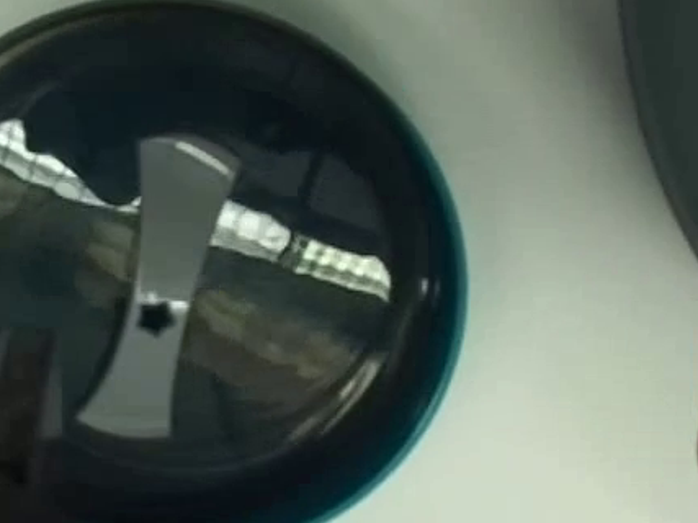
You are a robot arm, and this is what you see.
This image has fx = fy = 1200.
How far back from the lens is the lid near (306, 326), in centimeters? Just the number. 24.5
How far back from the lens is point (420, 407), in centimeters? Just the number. 24.6
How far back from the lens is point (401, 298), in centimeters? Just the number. 24.3
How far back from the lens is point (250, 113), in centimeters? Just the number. 23.5
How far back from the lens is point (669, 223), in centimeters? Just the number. 26.7
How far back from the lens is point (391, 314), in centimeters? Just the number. 24.4
